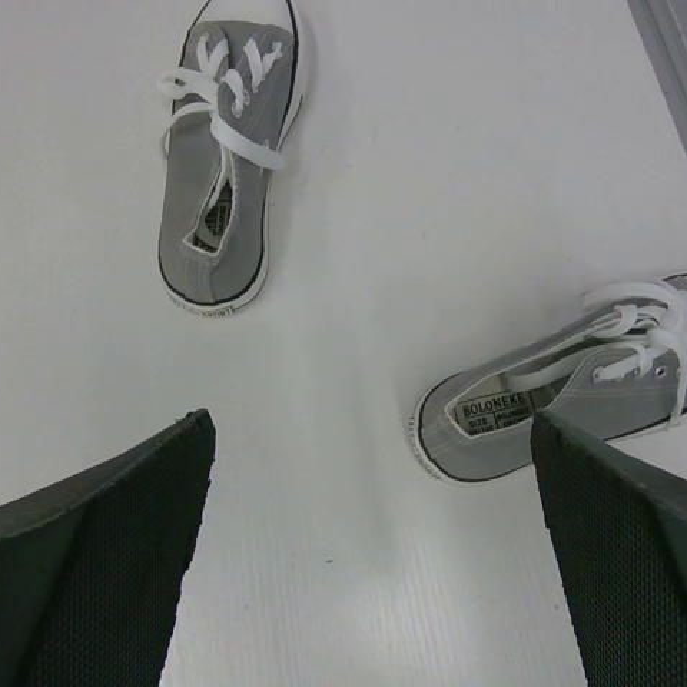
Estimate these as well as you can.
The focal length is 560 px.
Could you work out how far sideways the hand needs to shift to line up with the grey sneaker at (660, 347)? Just about 15.8 centimetres right.
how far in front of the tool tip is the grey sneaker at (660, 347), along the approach Approximately 11.4 centimetres.
